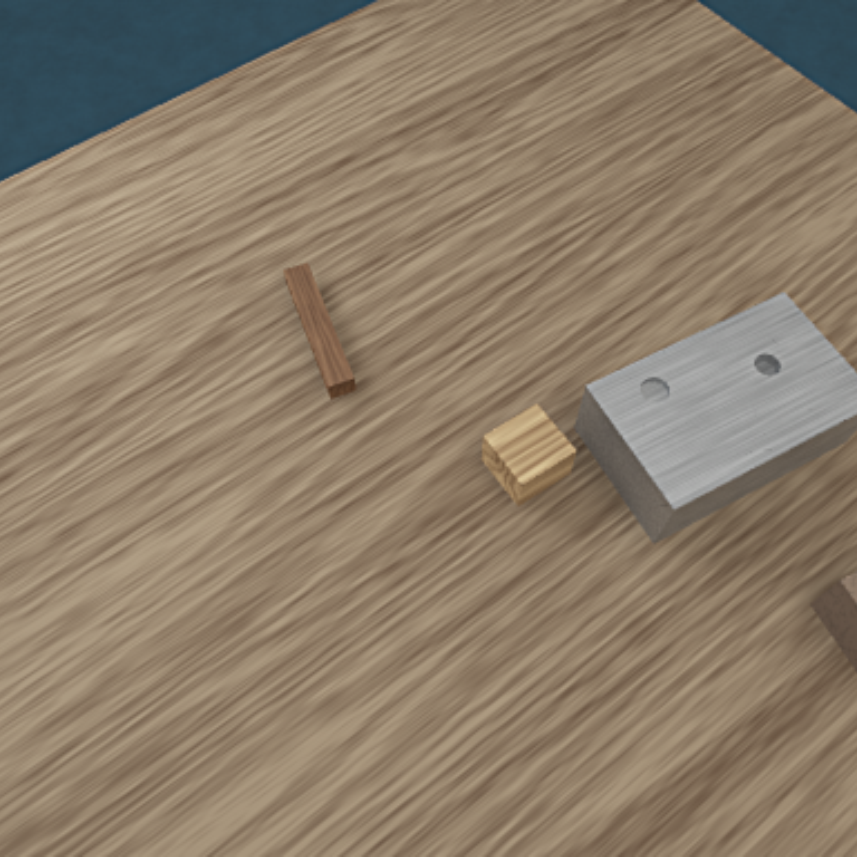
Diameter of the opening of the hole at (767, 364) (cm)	1.4
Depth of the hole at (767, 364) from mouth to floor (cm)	0.7
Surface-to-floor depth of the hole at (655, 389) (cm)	0.4
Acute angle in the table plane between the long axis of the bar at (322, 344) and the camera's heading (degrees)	19
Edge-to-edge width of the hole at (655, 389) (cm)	1.6
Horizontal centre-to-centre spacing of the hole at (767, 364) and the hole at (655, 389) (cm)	6.4
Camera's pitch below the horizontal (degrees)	62
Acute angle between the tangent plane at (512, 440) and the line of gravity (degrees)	90
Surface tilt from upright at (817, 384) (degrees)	90
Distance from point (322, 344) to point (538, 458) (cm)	15.0
